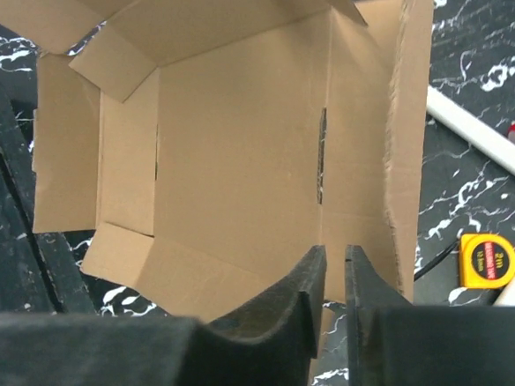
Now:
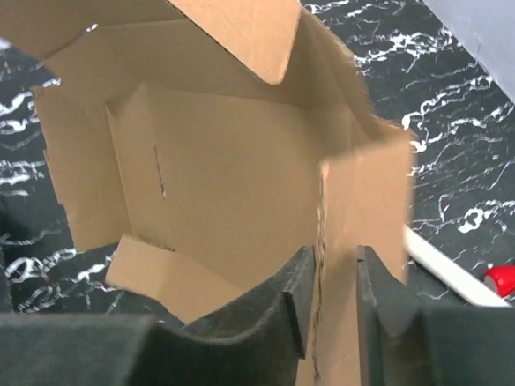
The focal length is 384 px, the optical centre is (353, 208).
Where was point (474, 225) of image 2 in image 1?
[498, 82]
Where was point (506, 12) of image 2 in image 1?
out of view
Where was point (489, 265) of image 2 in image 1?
[513, 122]
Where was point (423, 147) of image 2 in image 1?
[443, 1]
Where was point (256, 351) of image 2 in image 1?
on the gripper
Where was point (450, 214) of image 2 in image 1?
[472, 72]
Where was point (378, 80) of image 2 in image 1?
out of view
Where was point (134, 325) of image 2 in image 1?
on the gripper
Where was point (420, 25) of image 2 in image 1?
out of view
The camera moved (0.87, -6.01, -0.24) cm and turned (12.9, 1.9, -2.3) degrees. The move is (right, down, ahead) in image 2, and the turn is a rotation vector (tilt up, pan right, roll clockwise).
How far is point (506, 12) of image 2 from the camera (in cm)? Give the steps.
Match in image 1: out of view, so can't triangulate
Depth by eye: about 54.3 cm
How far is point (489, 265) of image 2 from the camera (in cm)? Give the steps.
Match in image 1: (513, 122)
Lens distortion: small
Corrected for the turn = (513, 122) rotated by (-12.9, -1.9, 2.3) degrees = (496, 216)
Shift in y = 216 - 265 = -49 px
Pixels from centre = 216 - 208 = 8 px
Depth = (focal length * move down - pixels from centre * move ahead) / shift = (384 * (-6.01) - 8 * (-0.24)) / (-49) = (-2307.84 - (-1.92)) / (-49) = -2305.92 / (-49) = 47.1 cm
